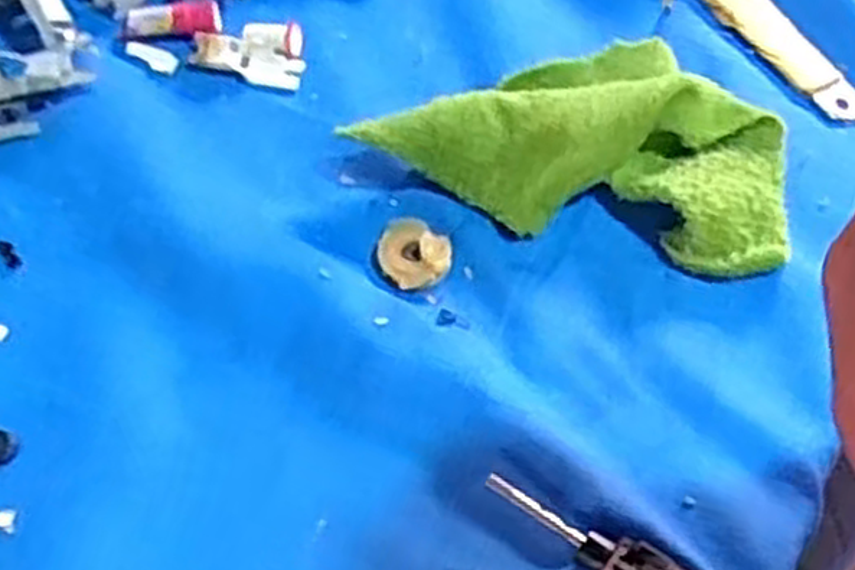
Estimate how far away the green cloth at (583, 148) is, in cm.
35.8
